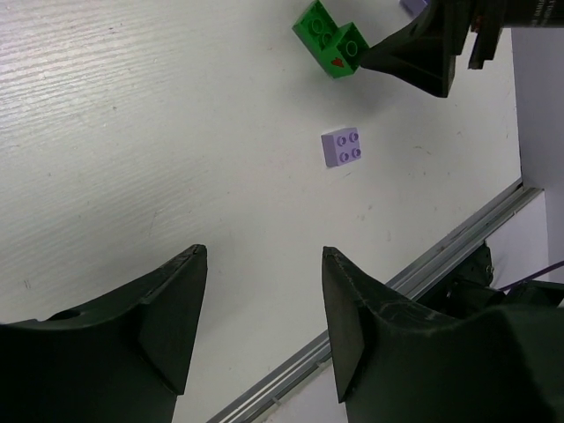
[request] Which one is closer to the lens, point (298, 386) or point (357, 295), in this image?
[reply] point (357, 295)
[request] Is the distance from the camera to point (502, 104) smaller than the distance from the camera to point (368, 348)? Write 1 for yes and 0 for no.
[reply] 0
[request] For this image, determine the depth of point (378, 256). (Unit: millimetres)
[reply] 421
